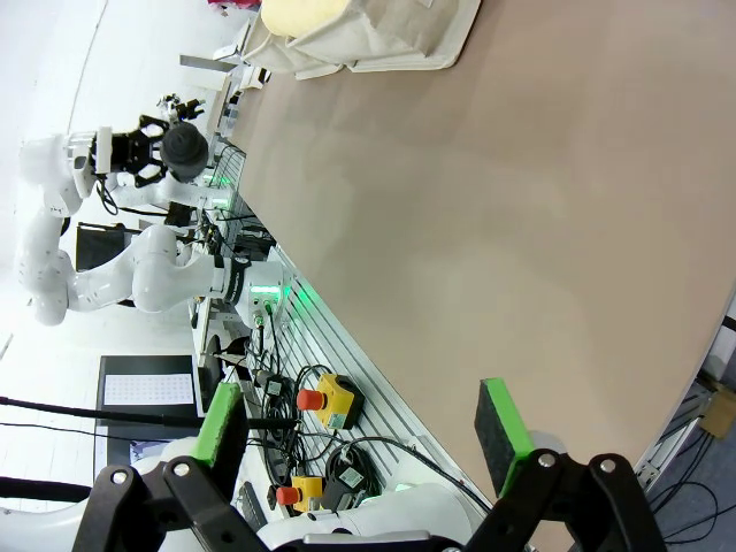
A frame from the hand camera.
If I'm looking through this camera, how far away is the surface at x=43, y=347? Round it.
~329 cm

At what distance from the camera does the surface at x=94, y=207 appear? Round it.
~415 cm

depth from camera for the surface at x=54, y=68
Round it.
~346 cm

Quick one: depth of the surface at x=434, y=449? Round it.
~53 cm

